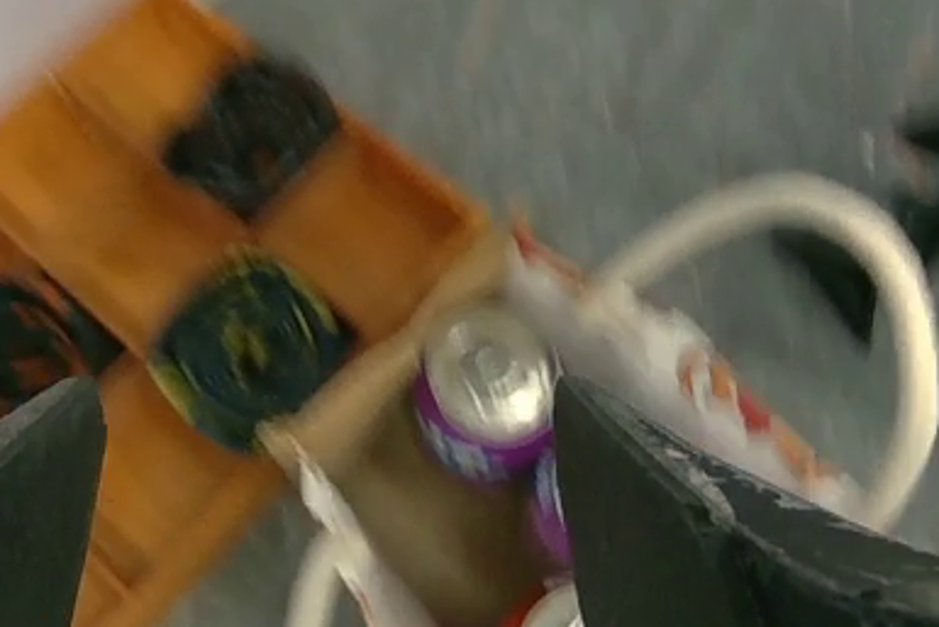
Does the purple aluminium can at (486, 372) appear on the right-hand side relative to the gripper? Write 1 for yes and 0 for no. 1
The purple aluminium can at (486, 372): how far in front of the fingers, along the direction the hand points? The purple aluminium can at (486, 372): 135 mm.
